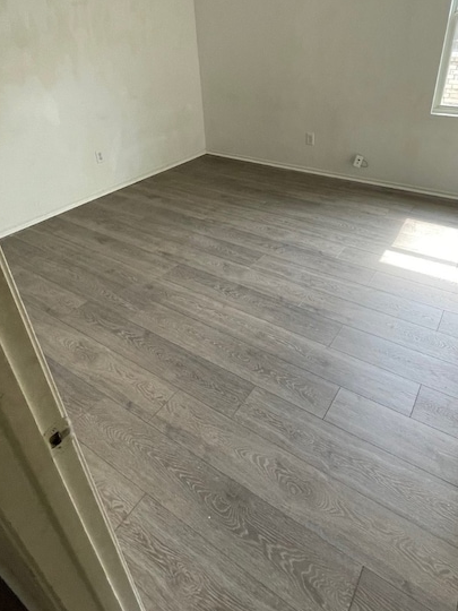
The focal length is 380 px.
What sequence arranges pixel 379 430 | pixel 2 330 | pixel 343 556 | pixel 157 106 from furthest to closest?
pixel 157 106 > pixel 379 430 > pixel 343 556 > pixel 2 330

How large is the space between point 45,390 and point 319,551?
3.49 ft

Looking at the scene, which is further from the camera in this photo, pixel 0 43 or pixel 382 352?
pixel 0 43

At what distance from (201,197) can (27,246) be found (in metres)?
1.43

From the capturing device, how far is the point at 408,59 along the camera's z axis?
2.73 meters

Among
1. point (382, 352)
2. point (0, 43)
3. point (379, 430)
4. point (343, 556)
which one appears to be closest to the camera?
point (343, 556)

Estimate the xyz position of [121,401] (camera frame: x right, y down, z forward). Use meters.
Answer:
(-0.44, 0.38, 1.76)

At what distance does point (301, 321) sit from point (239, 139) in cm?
281

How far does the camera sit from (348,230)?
2.81 m

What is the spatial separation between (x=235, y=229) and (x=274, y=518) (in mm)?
2005

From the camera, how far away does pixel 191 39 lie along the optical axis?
365 centimetres

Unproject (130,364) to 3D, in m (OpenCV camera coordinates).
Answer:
(-0.45, 0.25, 1.90)

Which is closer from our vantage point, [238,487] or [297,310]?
[238,487]

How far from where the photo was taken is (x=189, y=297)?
2.29 meters

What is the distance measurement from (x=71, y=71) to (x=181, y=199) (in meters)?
1.33

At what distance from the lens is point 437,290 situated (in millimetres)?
2180

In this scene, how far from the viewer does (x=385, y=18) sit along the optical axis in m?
2.65

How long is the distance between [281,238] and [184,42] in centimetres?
252

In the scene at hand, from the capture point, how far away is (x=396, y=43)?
2708mm

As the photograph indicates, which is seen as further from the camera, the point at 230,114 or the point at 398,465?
the point at 230,114

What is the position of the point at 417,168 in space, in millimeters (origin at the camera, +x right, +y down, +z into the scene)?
(1711, -1248, 3156)

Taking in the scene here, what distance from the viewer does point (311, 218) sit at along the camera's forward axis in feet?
9.79

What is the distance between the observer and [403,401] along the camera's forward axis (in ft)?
5.39
